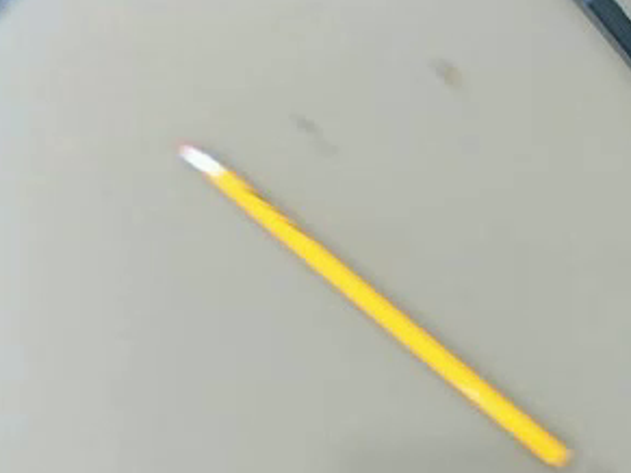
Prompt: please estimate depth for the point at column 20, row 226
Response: about 35.2 centimetres

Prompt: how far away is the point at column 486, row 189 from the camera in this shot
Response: about 27.9 centimetres

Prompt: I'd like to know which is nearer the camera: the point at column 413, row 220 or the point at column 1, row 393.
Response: the point at column 413, row 220

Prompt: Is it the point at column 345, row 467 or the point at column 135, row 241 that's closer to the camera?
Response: the point at column 345, row 467

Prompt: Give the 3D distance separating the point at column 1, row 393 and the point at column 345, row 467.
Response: about 16.9 centimetres

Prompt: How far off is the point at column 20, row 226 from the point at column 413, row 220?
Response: about 18.6 centimetres

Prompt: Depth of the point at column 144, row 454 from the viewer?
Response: about 30.8 centimetres

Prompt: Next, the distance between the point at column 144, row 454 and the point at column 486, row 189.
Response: about 17.1 centimetres

